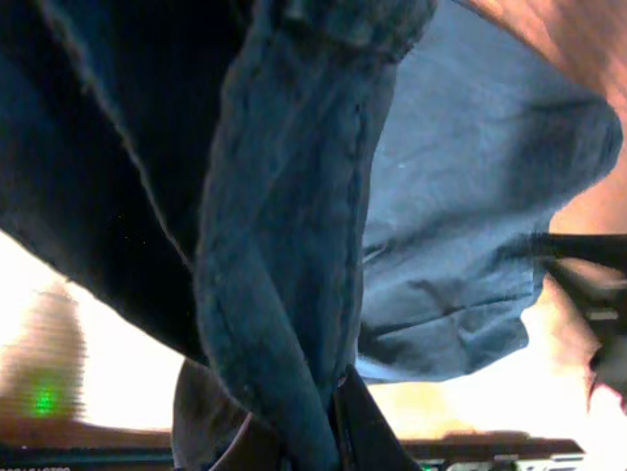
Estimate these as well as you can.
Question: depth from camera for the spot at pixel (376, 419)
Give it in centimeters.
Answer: 6.7 centimeters

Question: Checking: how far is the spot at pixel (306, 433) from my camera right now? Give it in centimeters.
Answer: 6.8 centimeters

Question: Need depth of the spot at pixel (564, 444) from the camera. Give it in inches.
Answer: 24.2 inches

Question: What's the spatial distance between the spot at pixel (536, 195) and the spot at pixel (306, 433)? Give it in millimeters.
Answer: 344 millimeters

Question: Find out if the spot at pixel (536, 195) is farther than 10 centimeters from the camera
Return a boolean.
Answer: true

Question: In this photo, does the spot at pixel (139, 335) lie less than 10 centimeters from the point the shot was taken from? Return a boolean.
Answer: false

